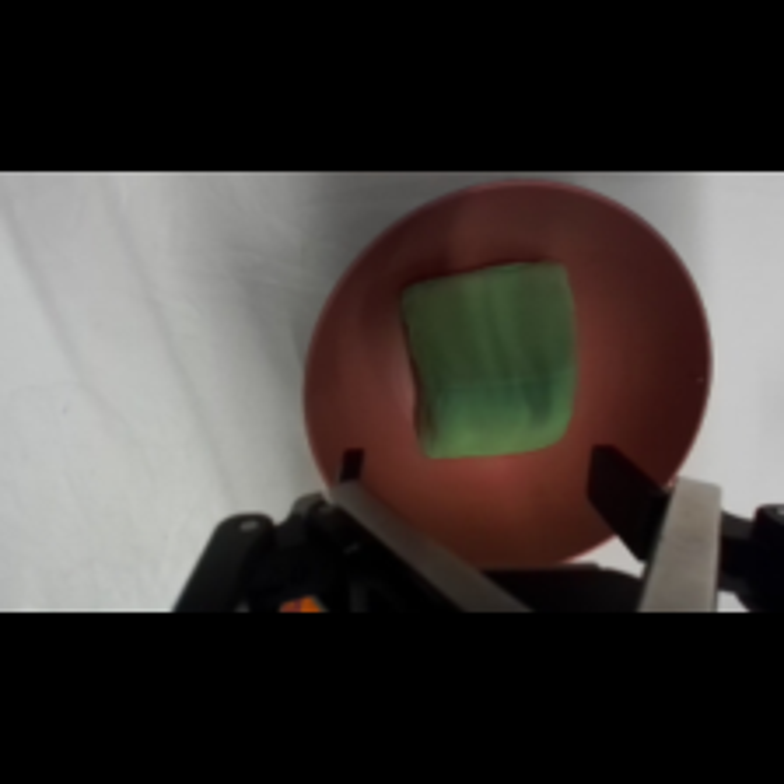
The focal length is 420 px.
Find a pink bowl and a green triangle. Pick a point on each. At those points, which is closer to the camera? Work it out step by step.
Pink bowl: pixel (358, 351), depth ~ 20.6 cm
Green triangle: pixel (495, 362), depth ~ 18.5 cm
Compare the depths: 18.5 < 20.6
Answer: green triangle
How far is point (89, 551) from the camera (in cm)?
25.3
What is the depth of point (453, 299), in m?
0.188
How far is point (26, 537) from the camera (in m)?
0.248
